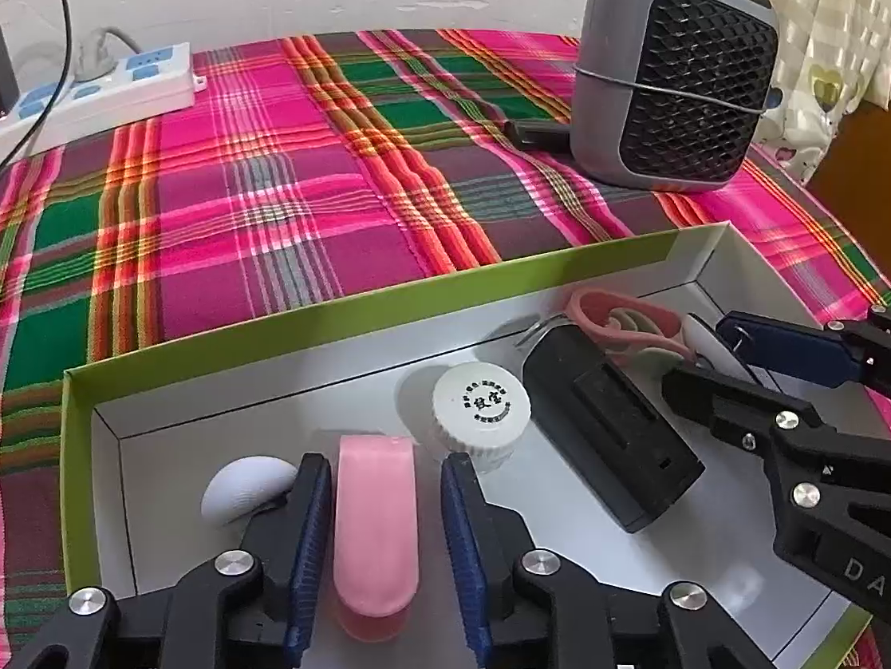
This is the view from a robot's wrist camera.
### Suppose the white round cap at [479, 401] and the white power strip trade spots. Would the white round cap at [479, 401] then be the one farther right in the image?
No.

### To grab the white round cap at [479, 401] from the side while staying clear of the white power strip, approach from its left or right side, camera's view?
Right.

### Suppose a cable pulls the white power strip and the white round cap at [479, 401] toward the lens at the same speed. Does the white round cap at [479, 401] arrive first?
Yes.

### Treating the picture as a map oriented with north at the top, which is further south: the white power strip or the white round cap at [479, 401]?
The white round cap.

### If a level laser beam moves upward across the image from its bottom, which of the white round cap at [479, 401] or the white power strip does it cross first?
The white round cap.

